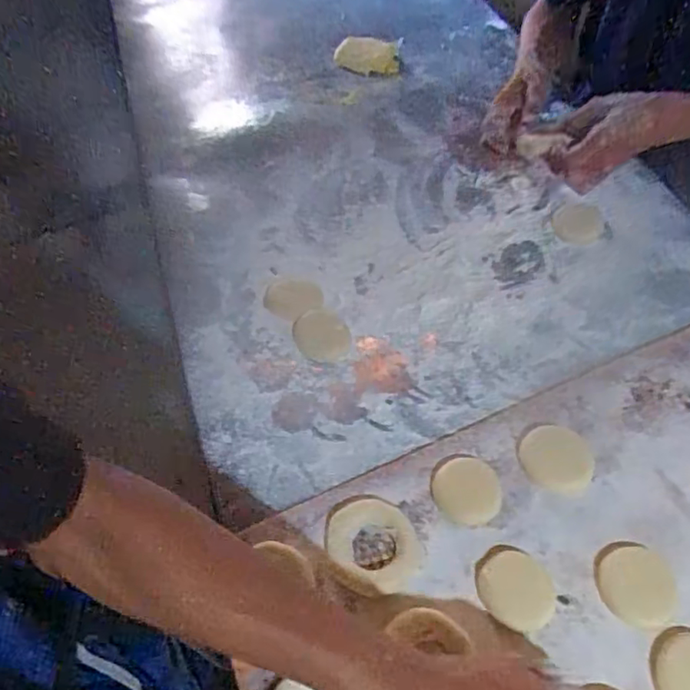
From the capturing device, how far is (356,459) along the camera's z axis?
54.9 cm

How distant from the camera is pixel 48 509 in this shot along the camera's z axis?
334 millimetres

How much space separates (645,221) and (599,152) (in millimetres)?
147

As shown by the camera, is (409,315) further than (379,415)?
Yes

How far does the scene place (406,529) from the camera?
1.645ft

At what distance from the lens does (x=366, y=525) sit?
500 mm

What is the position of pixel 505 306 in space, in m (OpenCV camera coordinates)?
(0.182, -0.044, 0.654)

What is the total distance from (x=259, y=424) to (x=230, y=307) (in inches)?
6.11

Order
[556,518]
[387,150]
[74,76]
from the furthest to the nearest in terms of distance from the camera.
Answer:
[74,76] > [387,150] > [556,518]

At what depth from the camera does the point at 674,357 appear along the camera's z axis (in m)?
0.602

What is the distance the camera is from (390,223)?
0.729 metres

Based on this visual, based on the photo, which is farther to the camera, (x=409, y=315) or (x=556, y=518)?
(x=409, y=315)

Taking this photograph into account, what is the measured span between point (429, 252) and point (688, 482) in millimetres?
354

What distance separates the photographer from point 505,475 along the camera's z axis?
20.76 inches

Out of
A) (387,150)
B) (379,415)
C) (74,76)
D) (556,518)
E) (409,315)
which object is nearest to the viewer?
(556,518)

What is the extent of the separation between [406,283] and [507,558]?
0.317 metres

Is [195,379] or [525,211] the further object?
[525,211]

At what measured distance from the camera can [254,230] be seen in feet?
2.429

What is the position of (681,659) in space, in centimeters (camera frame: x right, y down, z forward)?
(25.4, 23.7, 43.6)

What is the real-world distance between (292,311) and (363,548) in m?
0.272

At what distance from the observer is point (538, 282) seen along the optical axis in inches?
26.64

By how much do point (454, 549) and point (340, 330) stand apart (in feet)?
0.825

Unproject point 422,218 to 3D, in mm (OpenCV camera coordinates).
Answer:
(97, -159, 729)
